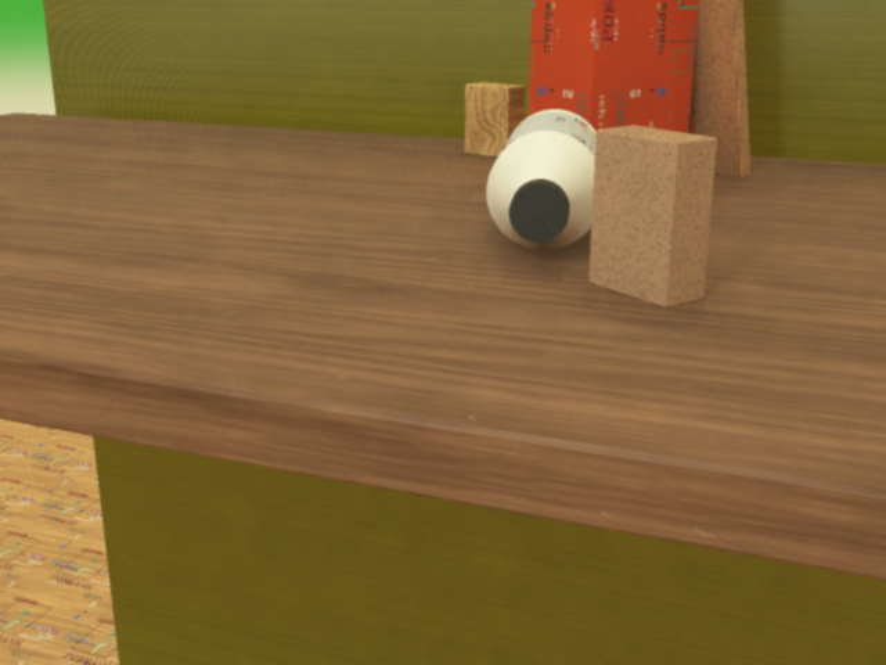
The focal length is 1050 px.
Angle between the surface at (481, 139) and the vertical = 0°
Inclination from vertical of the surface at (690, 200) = 0°
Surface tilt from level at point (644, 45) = 90°
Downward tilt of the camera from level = 19°
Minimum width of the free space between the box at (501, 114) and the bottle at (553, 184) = 18.7 cm
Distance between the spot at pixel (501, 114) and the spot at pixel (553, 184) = 35.5 cm
